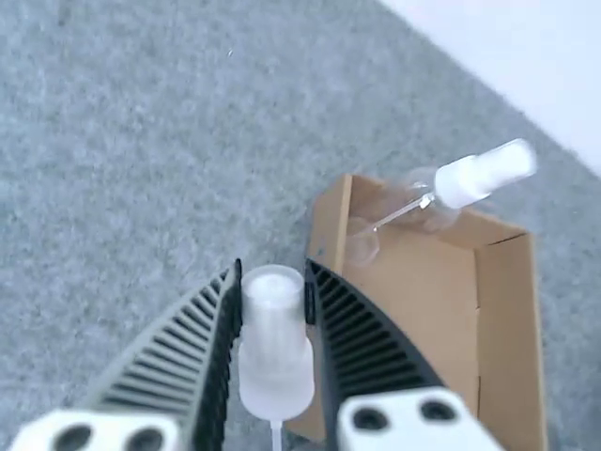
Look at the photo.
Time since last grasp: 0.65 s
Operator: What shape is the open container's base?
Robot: Roughly rectangular
Operator: Give me the range from the camera to point (511,293). In centimetres, please. Format: JSON
Robot: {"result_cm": 32.7}
Operator: Which is the more distant of point (443,399) and point (229,223)? Format: JSON
Robot: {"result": "point (229,223)"}
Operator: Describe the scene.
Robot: A gripper with black ribbed fingers holds a white spray top over a mottled grey surface. Beside it is an open brown cardboard box with a clear, white-topped spray bottle leaning across its edge. A plain white area fills the top right corner.
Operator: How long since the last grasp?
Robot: 0.65 s
Operator: I need to know which of the box near (327,225) and point (325,305) is farther from the camera. Format: JSON
Robot: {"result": "box near (327,225)"}
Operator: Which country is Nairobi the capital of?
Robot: Kenya
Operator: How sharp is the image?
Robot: The image is rather soft and slightly blurry.
